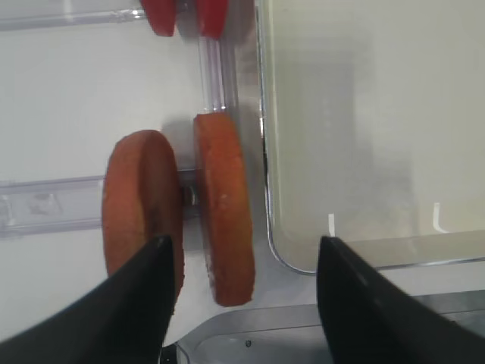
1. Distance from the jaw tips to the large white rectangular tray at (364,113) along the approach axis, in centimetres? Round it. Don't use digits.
Thirteen centimetres.
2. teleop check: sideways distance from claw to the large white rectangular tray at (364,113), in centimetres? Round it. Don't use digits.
Right by eight centimetres.
